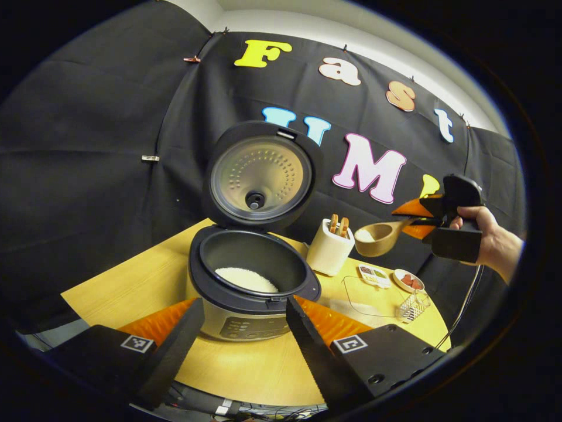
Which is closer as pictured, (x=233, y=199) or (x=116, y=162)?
(x=233, y=199)

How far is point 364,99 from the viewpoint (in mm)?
739

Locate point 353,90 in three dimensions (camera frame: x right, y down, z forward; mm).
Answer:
(420, -701, 731)

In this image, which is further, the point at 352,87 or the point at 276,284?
the point at 352,87

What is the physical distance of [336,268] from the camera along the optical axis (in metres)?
0.617

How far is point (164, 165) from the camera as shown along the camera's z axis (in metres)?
0.784

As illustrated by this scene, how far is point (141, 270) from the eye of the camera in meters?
0.318

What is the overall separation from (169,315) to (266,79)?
107.5 cm

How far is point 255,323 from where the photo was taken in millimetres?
205

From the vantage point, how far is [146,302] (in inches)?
9.60

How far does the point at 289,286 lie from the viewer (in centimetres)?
35.6

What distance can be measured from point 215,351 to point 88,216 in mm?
748

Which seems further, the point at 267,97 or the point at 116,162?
the point at 267,97

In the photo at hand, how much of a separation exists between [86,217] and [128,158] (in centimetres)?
35.3

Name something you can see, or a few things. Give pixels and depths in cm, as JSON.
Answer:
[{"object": "white toaster", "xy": [329, 247], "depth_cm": 59.7}, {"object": "open rice cooker", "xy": [254, 275], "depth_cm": 42.1}]

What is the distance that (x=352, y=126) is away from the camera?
0.784 m

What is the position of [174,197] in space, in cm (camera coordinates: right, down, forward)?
(-54.2, -8.0, 84.2)

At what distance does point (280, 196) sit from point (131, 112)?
2.517 ft
